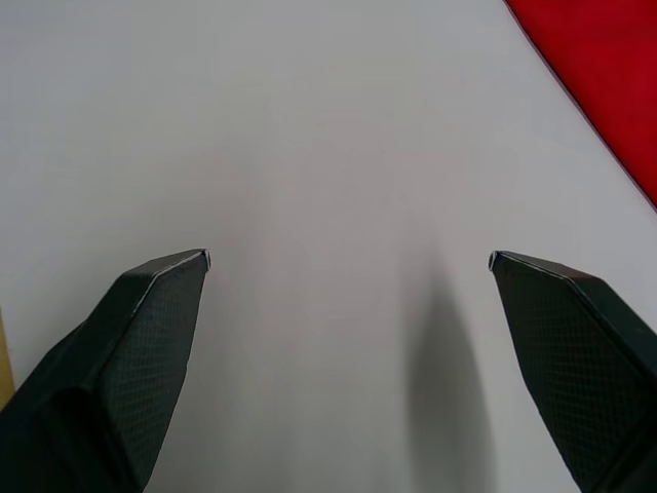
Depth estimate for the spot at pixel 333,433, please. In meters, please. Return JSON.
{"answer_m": 0.090}
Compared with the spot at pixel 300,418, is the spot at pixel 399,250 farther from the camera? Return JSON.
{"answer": true}
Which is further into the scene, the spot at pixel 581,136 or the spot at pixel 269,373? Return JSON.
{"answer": "spot at pixel 581,136"}
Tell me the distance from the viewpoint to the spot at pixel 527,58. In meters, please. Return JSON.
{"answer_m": 0.210}
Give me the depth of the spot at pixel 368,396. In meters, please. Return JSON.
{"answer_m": 0.096}
